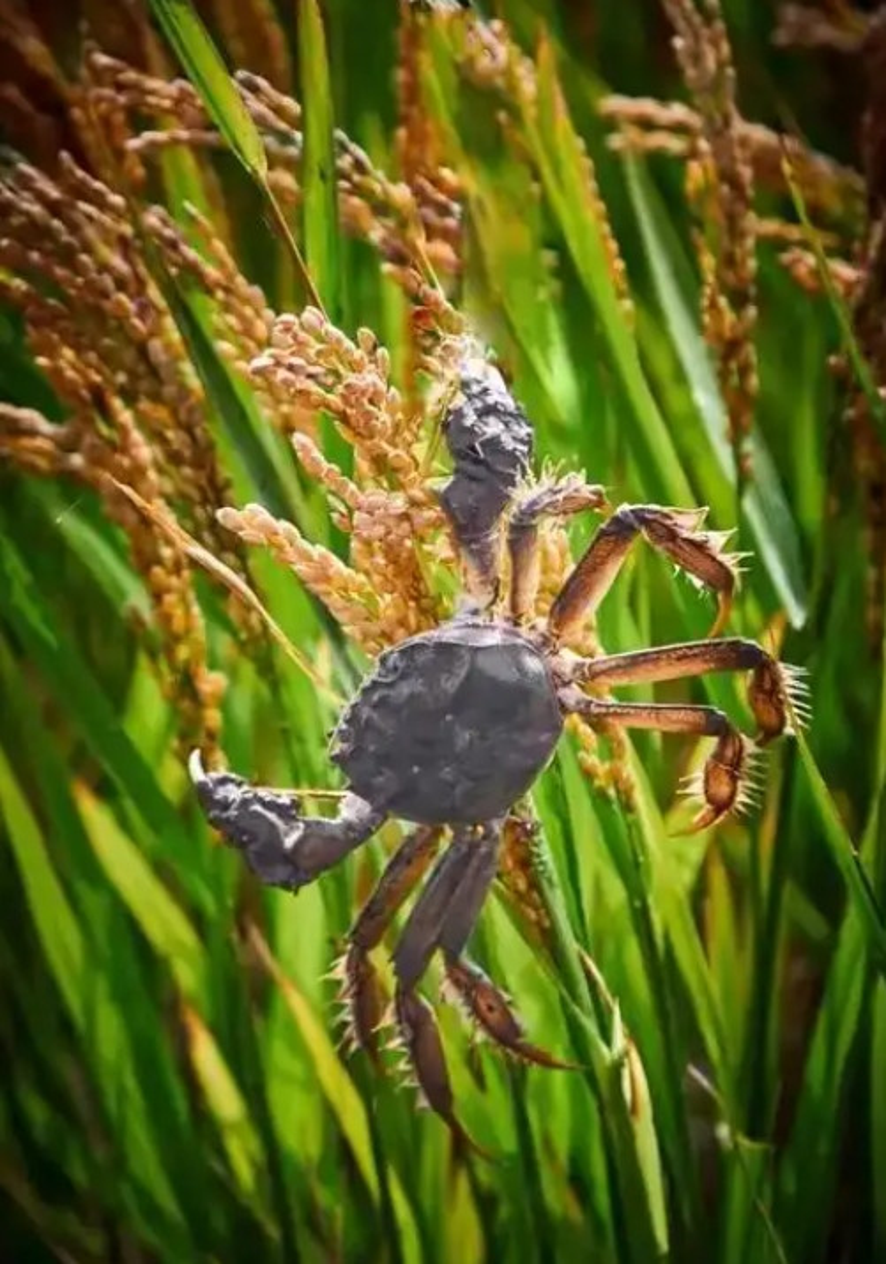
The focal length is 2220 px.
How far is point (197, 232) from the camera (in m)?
0.61
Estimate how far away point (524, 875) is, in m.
0.58
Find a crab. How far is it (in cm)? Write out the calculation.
Pixel: (488, 727)
Edges: (351, 1029), (605, 499)
Size in the image = sqrt((605 - 351)^2 + (1029 - 499)^2) = 588 px
Real size: about 15.2 cm
Depth = focal length * real size / size in the image = 2220 * 15.2 / 588 = 57.4 cm
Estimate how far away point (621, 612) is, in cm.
59.9
